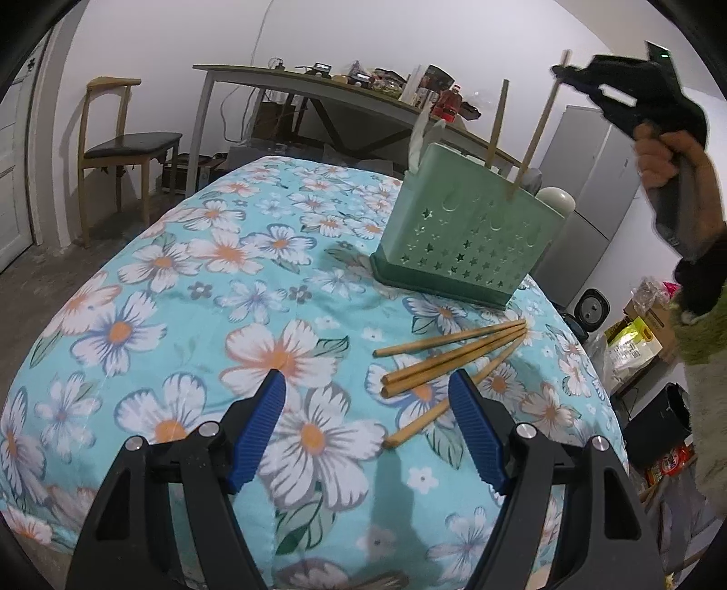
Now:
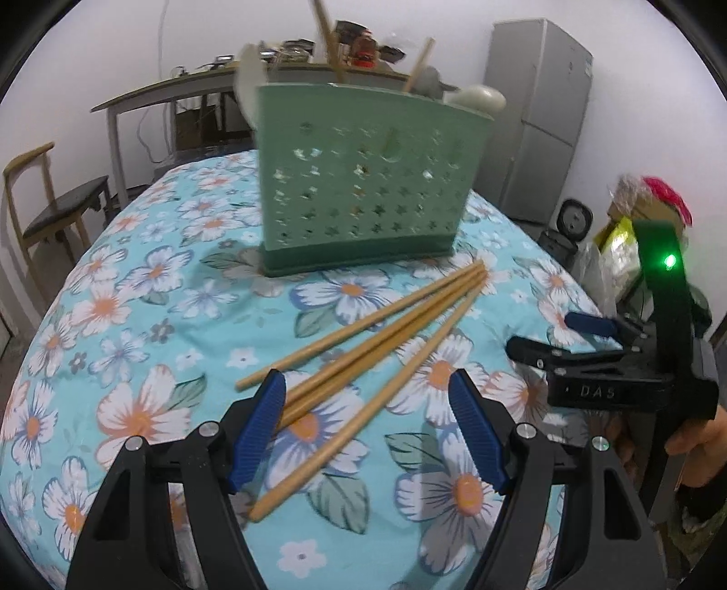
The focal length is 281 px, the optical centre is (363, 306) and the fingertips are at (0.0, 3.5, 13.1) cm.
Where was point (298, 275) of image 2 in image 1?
[405, 290]
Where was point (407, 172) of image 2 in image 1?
[500, 240]
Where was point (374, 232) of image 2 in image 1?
[463, 276]
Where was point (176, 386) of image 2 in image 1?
[319, 340]
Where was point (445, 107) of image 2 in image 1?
[539, 203]
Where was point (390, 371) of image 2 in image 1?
[471, 372]
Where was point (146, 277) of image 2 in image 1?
[270, 244]
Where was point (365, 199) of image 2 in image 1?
[468, 251]
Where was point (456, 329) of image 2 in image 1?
[507, 360]
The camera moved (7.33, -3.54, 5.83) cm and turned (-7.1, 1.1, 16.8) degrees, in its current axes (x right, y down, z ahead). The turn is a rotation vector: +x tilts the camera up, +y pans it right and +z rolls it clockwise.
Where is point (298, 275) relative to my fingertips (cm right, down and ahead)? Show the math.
Same point in image 1: (405, 290)
Lens distortion: small
Corrected for the turn = (405, 290) rotated by (7.1, -1.1, -16.8) degrees = (389, 244)
Disparity in x = 389 − 298 = 91 px
Pixels from centre = 389 − 363 = 26 px
Depth = (focal length × move right − pixels from centre × move ahead) ÷ disparity = (281 × 7.33 − 26 × 5.83) ÷ 91 = (2059.73 − 151.58) ÷ 91 = 1908.15 ÷ 91 = 21.0 cm
Right of the camera ≈ -5.0 cm
Down from the camera ≈ -2.4 cm
Offset = (right, down, depth) − fingertips = (-5.0, -2.4, 21.0) − (0.0, 3.5, 13.1) = (-5.0, -5.9, 7.9) cm
If I closed now, would that point be between the fingertips? no
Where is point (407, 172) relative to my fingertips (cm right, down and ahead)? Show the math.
Same point in image 1: (500, 240)
Lens distortion: too large to triangulate
Depth ≈ 19.3 cm
Right of the camera ≈ 3.3 cm
Down from the camera ≈ -10.2 cm
Offset = (right, down, depth) − fingertips = (3.3, -10.2, 19.3) − (0.0, 3.5, 13.1) = (3.3, -13.7, 6.2) cm
If I closed now, would that point be between the fingertips? no
